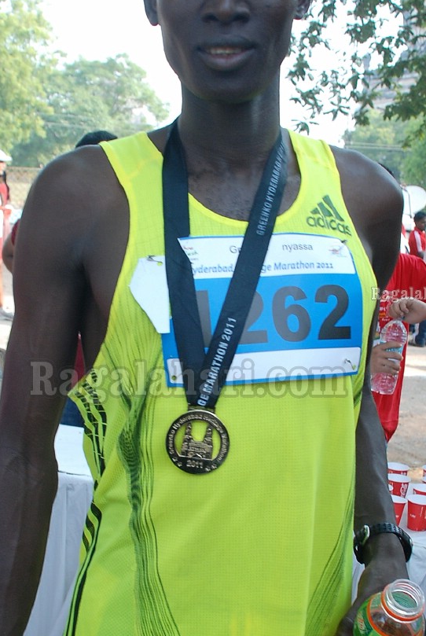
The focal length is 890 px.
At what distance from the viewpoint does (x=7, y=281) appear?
1862 cm

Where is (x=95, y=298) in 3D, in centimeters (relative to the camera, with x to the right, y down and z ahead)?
(-18, -3, 132)

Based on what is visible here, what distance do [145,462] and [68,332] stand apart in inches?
9.1

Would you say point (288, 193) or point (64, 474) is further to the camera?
point (64, 474)

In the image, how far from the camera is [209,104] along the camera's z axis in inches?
56.7

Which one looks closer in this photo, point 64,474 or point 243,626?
point 243,626

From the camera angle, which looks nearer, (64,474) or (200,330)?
(200,330)

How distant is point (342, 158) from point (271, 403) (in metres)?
0.55

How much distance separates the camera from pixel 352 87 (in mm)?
15511

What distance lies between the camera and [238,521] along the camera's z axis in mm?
1254

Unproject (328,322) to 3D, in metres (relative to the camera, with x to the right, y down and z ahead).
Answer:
(0.17, 0.01, 1.34)

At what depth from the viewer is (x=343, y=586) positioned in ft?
4.82

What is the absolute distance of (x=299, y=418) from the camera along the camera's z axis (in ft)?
4.23

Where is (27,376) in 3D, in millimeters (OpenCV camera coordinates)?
(-281, 88, 1329)

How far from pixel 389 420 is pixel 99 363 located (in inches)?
158

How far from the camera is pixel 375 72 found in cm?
1501

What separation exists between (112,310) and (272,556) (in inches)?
16.8

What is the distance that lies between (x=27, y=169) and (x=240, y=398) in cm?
4735

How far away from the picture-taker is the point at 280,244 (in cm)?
134

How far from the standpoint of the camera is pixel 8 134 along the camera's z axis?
4584 cm

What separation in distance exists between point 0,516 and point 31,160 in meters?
77.4
